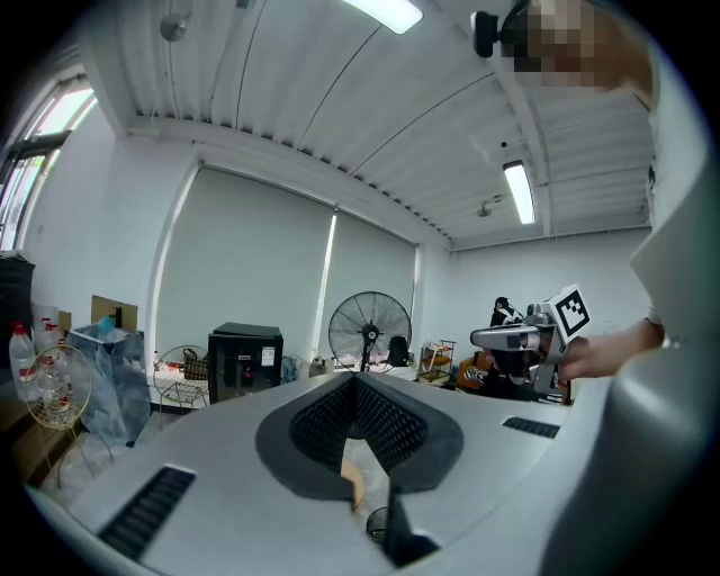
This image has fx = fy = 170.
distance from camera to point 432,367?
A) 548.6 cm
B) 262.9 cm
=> B
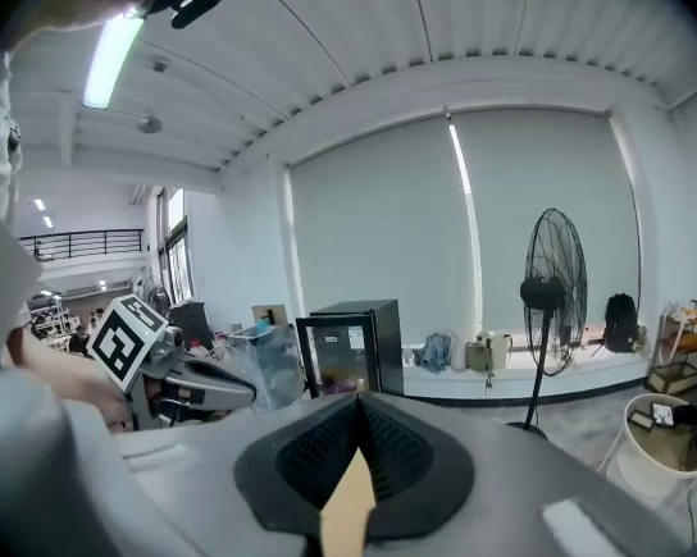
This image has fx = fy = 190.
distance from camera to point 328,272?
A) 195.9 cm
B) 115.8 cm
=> A
